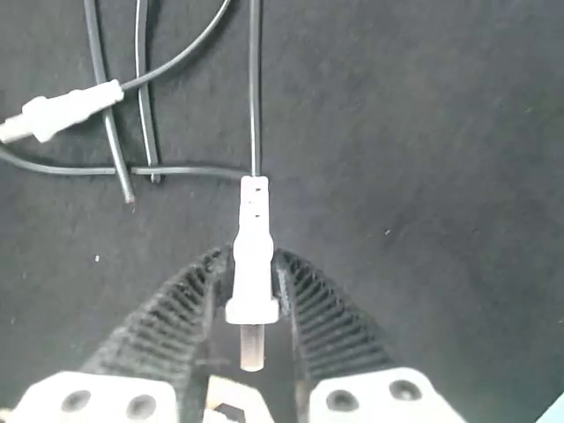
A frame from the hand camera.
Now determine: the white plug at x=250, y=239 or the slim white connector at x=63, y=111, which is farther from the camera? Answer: The slim white connector.
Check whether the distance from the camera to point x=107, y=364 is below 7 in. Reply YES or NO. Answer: YES.
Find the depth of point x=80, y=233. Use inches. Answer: Approximately 7.6 in.
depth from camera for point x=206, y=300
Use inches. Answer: Approximately 4.1 in.
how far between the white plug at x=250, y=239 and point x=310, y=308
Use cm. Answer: Approximately 3.7 cm.
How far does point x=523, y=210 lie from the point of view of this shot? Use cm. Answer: Approximately 21.1 cm.
